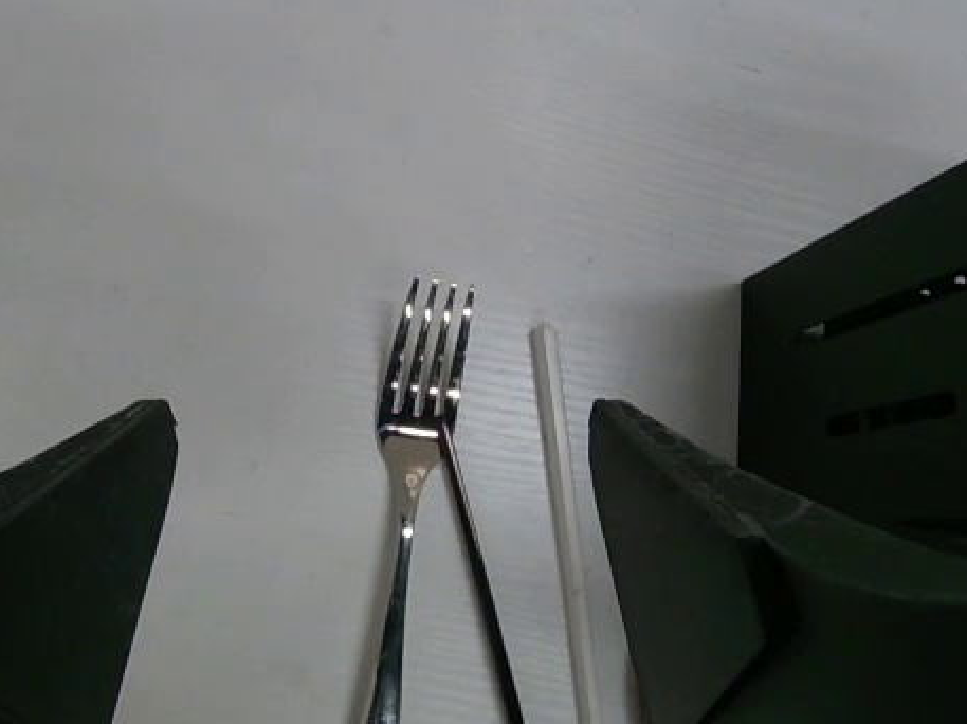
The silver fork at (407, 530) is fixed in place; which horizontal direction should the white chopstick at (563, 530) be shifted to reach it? Left
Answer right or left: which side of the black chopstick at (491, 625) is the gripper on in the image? Left
